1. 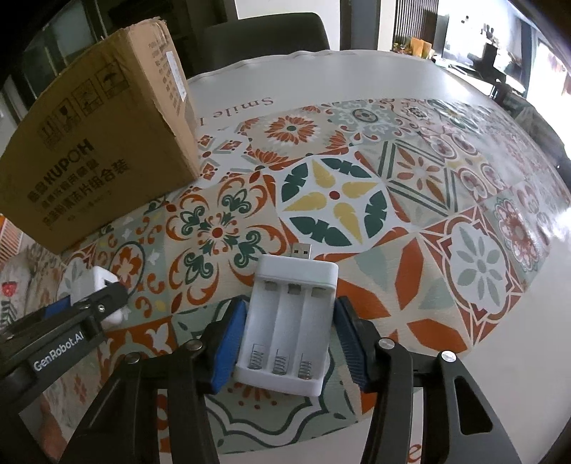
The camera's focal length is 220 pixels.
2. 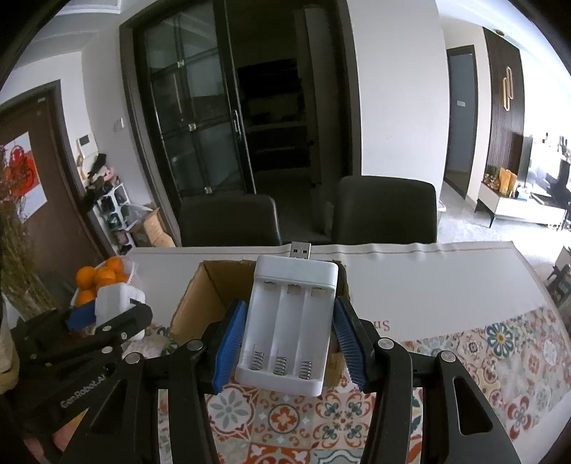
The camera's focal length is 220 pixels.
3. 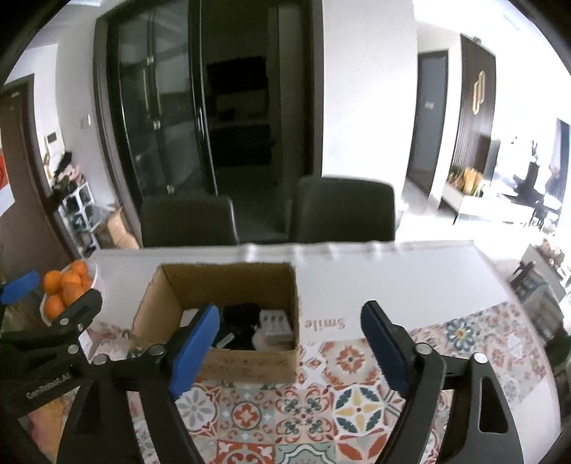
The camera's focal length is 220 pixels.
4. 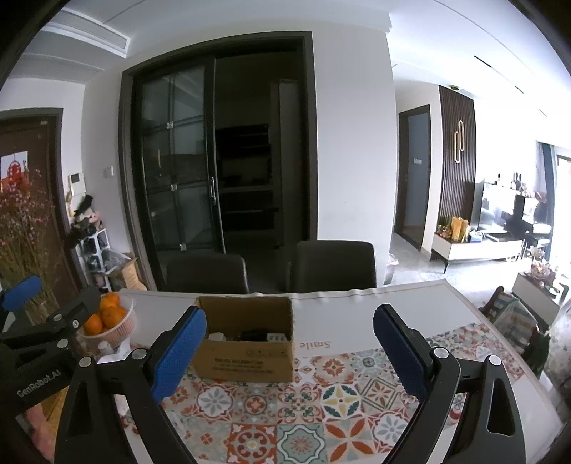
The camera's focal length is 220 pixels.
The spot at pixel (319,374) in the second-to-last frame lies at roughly 33.4 cm from the camera.
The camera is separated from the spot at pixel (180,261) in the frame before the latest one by 57.3 cm.
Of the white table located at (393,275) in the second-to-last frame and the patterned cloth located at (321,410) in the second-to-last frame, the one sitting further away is the white table.
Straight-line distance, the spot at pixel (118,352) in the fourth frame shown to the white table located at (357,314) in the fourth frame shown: 68.9 cm.
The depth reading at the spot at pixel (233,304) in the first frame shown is 10.9 cm.
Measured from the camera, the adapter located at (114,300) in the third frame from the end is 12.5 cm away.
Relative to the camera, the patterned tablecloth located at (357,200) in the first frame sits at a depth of 15.8 cm.
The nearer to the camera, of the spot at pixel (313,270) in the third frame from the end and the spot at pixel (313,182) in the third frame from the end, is the spot at pixel (313,270) in the third frame from the end.
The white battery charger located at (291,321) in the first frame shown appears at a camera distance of 11.3 cm.
